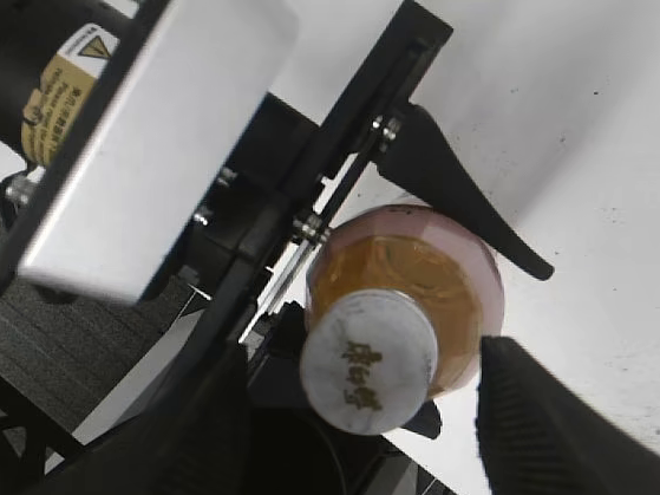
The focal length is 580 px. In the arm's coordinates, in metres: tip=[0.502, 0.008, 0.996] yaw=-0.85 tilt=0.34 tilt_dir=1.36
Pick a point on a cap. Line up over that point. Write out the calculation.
Cap: at (367, 363)
Spot straight below the gripper: (371, 369)
Offset right in the picture ≈ -0.001 m
Offset up in the picture ≈ 0.001 m
Picture right, in the arm's axes = (cos(yaw), sin(yaw)) = (cos(-0.85), sin(-0.85)) = (0.660, -0.751)
Picture up, in the arm's axes = (-sin(yaw), cos(yaw)) = (0.751, 0.660)
Move = offset right * picture right + offset up * picture up = -0.001 * (0.660, -0.751) + 0.001 * (0.751, 0.660) = (0.000, 0.001) m
Target = tip + move = (0.502, 0.008) + (0.000, 0.001) = (0.502, 0.009) m
Distance to move = sqrt(0.000^2 + 0.001^2) = 0.001 m
Lined up to begin with (within 0.02 m)? 0.001 < 0.02, so yes
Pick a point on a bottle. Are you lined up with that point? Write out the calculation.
Bottle: at (415, 278)
Spot straight below the gripper: (371, 369)
Offset right in the picture ≈ 0.005 m
Offset up in the picture ≈ 0.014 m
Picture right, in the arm's axes = (cos(yaw), sin(yaw)) = (cos(-0.85), sin(-0.85)) = (0.660, -0.751)
Picture up, in the arm's axes = (-sin(yaw), cos(yaw)) = (0.751, 0.660)
Move = offset right * picture right + offset up * picture up = 0.005 * (0.660, -0.751) + 0.014 * (0.751, 0.660) = (0.014, 0.005) m
Target = tip + move = (0.502, 0.008) + (0.014, 0.005) = (0.516, 0.013) m
Distance to move = sqrt(0.014^2 + 0.005^2) = 0.015 m
Lined up (within 0.02 m)? 0.015 < 0.02, so yes
